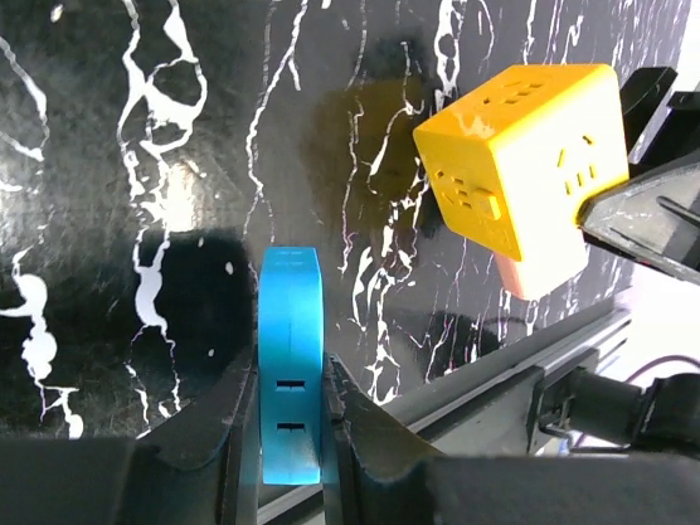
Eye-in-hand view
If the yellow block at (530, 144) were slid left in the camera's view with the gripper held still, would the two get closer? Return JSON. Answer: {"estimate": "yes"}
After swapping the positions of the yellow block at (530, 144) and the blue block at (290, 286) in an editor, which side of the yellow block at (530, 144) is the blue block at (290, 286) on, left or right? Return JSON. Answer: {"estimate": "right"}
Suppose we store range-from-camera for the blue block at (290, 286) and the yellow block at (530, 144). Which gets the minimum of the two ranges, the yellow block at (530, 144) or the blue block at (290, 286)? Return JSON. Answer: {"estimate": "the blue block"}
